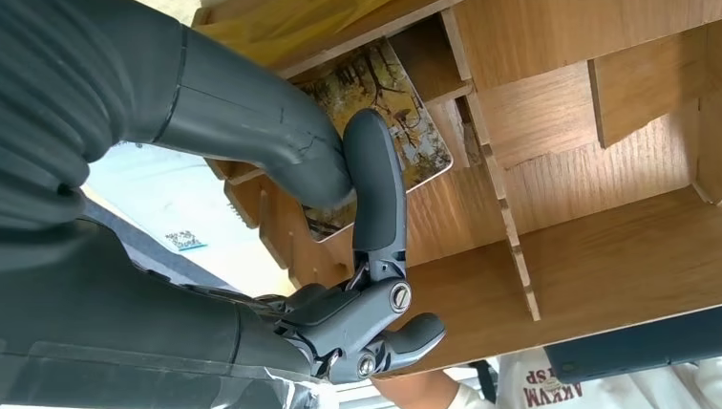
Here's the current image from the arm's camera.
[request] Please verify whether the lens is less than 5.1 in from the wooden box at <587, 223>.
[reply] No
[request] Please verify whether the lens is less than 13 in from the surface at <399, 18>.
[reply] Yes
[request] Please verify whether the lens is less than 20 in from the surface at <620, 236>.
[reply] Yes
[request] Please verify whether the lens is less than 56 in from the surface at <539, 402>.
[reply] Yes
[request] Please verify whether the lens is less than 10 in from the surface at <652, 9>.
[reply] Yes
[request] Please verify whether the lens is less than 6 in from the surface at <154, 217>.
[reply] No
